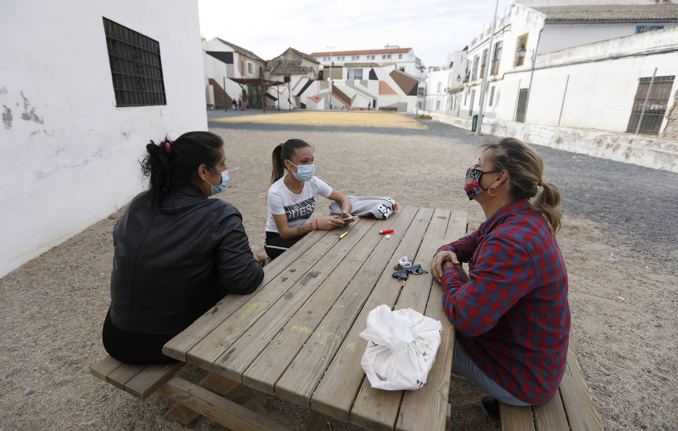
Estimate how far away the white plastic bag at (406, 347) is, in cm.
120.7
